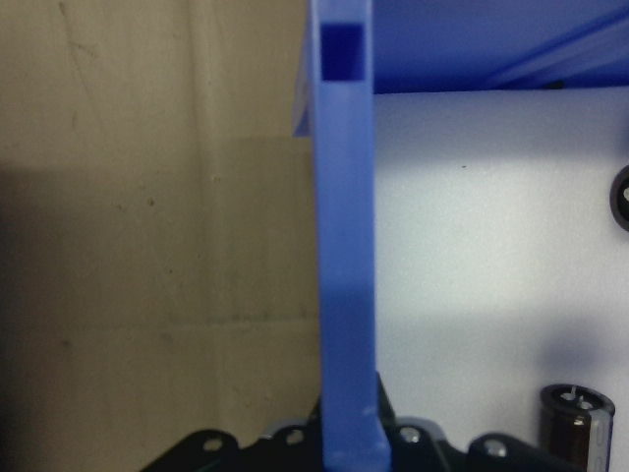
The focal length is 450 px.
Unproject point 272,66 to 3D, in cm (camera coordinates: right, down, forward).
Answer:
(-2.6, -9.6, 25.8)

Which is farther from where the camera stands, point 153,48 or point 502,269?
point 502,269

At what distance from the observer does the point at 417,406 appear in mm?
295

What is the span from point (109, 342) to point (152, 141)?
124 mm

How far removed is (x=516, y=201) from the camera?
0.912 ft

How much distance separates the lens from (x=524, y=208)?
0.279m

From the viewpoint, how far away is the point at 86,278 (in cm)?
26.7

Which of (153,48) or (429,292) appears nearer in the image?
(153,48)

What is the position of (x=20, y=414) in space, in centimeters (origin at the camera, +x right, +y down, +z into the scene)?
(-18.3, 11.0, 27.7)

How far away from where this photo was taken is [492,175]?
10.83 inches

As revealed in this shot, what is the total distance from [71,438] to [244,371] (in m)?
0.115

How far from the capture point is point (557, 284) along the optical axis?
11.35 inches

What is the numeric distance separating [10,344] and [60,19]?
18.9 centimetres

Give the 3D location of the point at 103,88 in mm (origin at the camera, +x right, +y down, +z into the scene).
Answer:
(-120, -82, 253)

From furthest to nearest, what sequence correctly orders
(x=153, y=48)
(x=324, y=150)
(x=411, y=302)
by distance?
(x=411, y=302), (x=153, y=48), (x=324, y=150)

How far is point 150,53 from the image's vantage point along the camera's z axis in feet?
0.827

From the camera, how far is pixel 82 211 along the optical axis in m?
0.262

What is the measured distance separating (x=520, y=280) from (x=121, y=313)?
24.6 cm

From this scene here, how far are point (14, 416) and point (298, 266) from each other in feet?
0.645

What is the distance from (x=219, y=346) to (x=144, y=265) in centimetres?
6.7

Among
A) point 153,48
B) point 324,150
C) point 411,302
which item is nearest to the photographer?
point 324,150

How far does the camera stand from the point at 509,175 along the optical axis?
276 millimetres
